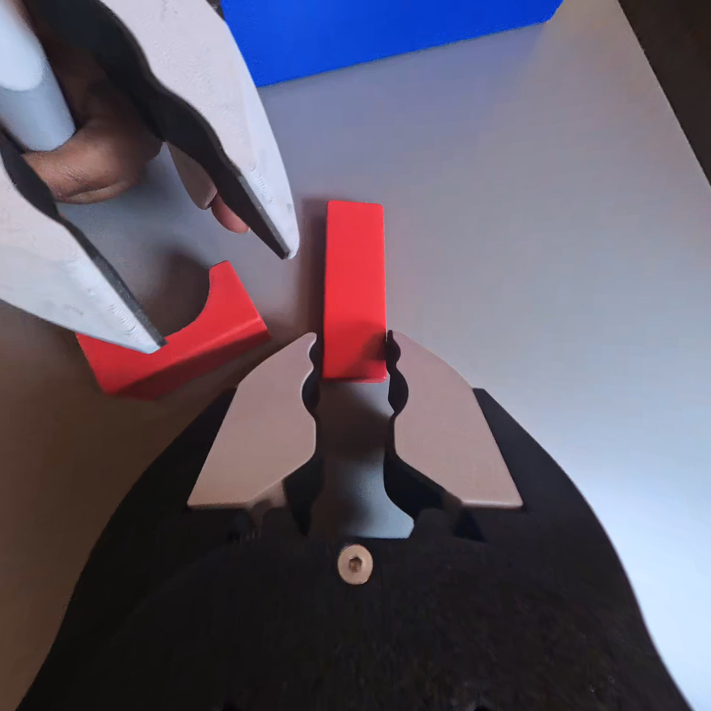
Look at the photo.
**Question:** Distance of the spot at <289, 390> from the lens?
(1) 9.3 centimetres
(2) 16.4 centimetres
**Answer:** 1

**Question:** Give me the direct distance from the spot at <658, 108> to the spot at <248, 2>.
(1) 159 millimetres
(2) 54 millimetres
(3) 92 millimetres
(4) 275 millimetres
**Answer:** 4

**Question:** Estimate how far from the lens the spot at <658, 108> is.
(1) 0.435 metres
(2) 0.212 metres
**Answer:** 2

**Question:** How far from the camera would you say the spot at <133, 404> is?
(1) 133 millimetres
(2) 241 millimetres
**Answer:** 1

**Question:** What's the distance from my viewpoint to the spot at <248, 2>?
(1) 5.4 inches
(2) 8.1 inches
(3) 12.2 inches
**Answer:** 1

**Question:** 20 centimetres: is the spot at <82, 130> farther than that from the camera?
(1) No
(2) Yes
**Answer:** 1

